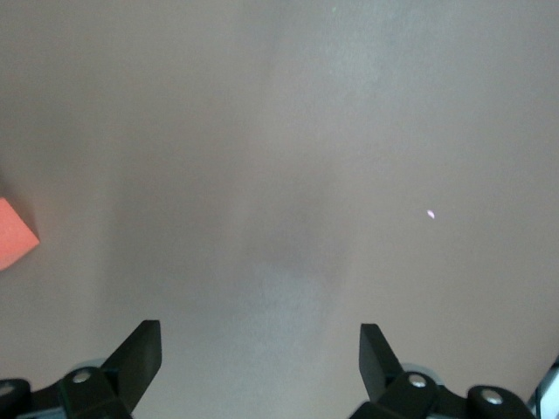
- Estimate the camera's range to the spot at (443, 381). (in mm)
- Around 375 millimetres.
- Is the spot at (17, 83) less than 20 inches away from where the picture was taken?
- yes
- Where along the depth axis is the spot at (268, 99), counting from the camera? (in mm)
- Looks like 318 millimetres.
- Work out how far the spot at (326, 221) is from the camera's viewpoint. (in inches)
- I'd say 13.5 inches.
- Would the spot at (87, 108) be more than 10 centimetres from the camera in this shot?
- yes
